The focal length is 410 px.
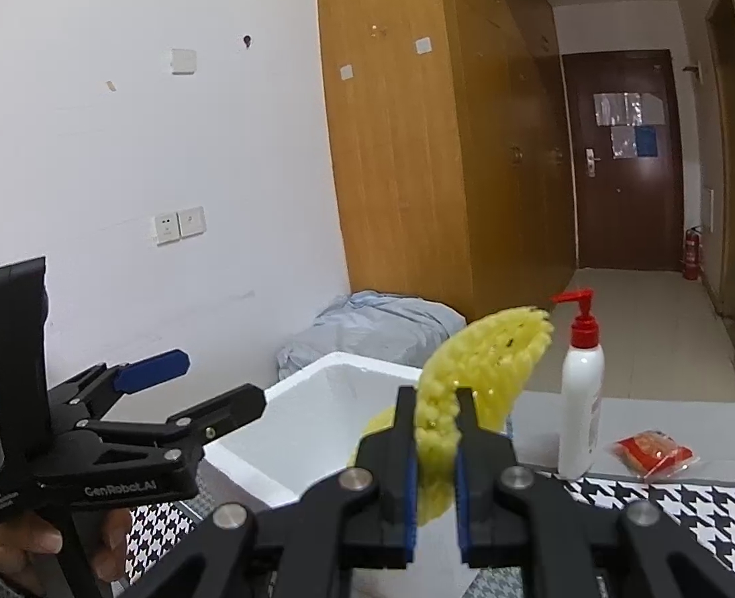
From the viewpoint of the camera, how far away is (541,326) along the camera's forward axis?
12.9 centimetres

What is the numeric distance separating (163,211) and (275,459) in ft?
3.44

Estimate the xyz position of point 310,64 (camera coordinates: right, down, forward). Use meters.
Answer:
(-0.274, -0.977, 1.525)

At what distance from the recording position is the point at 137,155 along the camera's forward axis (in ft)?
3.38

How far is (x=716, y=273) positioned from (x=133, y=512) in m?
3.26

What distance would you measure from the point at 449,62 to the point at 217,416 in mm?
1449

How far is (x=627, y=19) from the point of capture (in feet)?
8.15

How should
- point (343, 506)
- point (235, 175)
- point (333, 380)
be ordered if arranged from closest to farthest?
point (343, 506) < point (333, 380) < point (235, 175)

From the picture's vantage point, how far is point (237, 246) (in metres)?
1.36

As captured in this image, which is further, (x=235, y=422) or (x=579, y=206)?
(x=579, y=206)

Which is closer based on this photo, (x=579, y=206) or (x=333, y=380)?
(x=333, y=380)

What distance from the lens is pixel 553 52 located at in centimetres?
277.0

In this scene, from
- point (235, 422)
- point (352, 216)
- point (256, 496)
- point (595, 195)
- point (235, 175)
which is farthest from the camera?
point (595, 195)

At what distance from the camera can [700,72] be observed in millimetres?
1979

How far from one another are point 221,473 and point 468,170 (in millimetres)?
1398

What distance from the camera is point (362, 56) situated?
145.6cm

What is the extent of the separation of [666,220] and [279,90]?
10.957 ft

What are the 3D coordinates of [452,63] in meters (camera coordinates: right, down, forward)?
(0.273, -0.838, 1.271)

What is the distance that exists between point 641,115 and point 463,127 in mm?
2628

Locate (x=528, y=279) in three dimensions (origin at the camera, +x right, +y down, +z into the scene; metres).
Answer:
(0.890, -0.106, 2.162)

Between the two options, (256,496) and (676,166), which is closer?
(256,496)

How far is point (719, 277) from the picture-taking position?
80.08 inches

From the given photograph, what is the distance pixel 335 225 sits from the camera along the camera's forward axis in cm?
175.8
